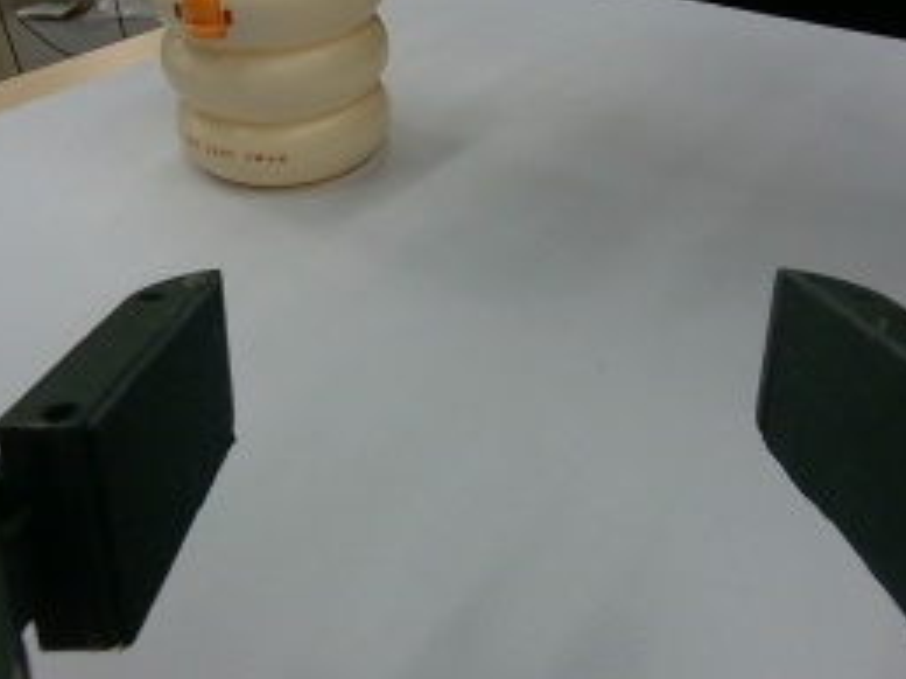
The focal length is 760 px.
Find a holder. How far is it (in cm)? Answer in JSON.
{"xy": [274, 54], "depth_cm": 30.8}
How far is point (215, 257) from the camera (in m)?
0.310
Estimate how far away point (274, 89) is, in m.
0.313
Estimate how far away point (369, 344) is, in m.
0.268
